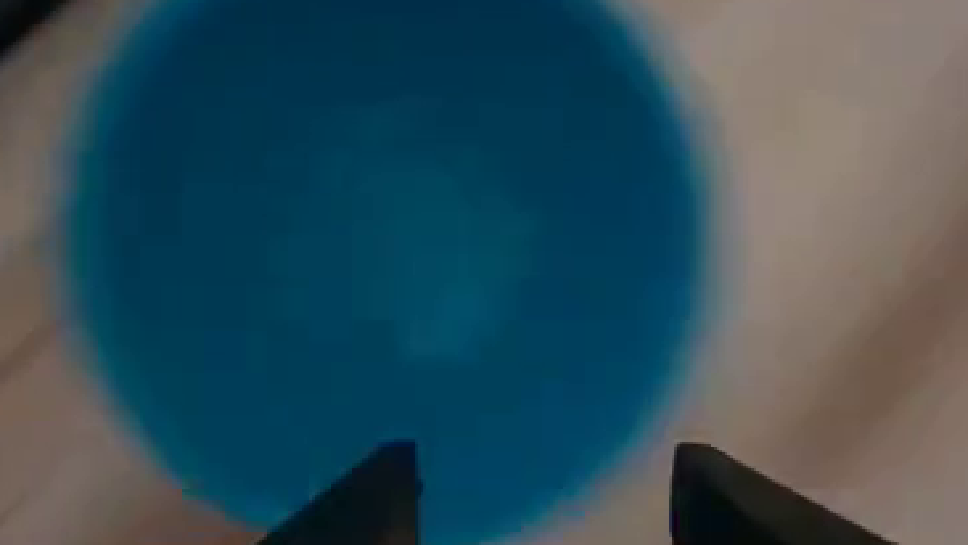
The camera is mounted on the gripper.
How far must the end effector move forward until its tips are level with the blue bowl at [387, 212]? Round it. 15 cm
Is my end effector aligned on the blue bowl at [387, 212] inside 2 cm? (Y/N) N
